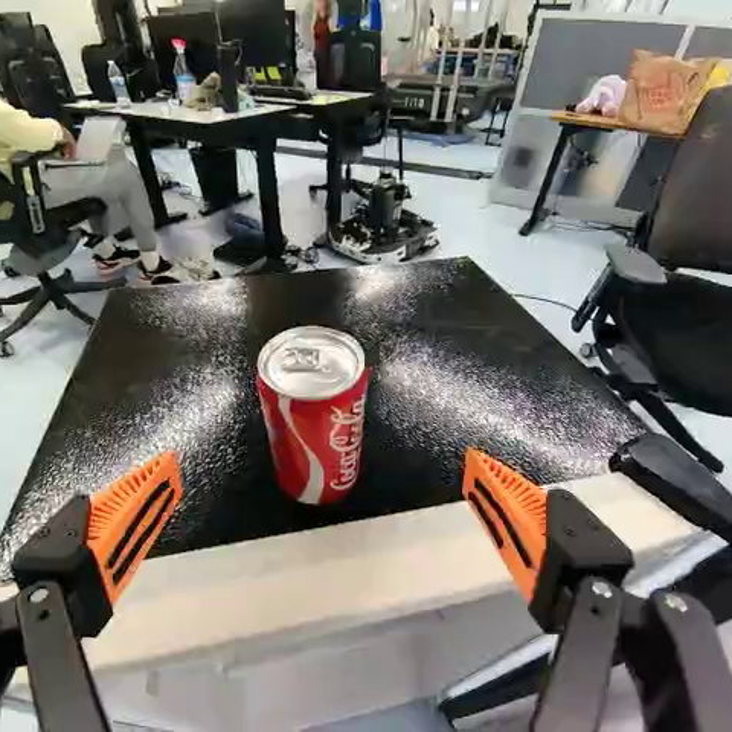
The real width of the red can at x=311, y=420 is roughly 5 centimeters.
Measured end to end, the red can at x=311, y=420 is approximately 11 centimeters.
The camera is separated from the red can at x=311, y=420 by 17 centimeters.
